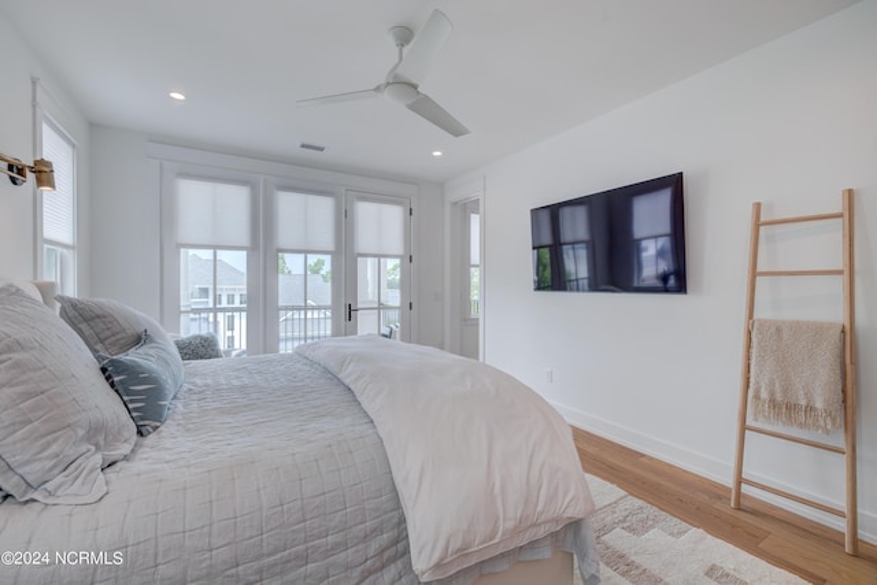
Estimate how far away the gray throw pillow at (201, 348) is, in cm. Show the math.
Opposite edges: (177, 349), (218, 344)
Real size ≈ 31.6 cm
Size in pixels = √((218 - 177)² + (349 - 344)²) = 41 px
Focal length ≈ 380 px
Depth = focal length × real size / size in pixels = 380 × 31.6 / 41 = 292.9 cm
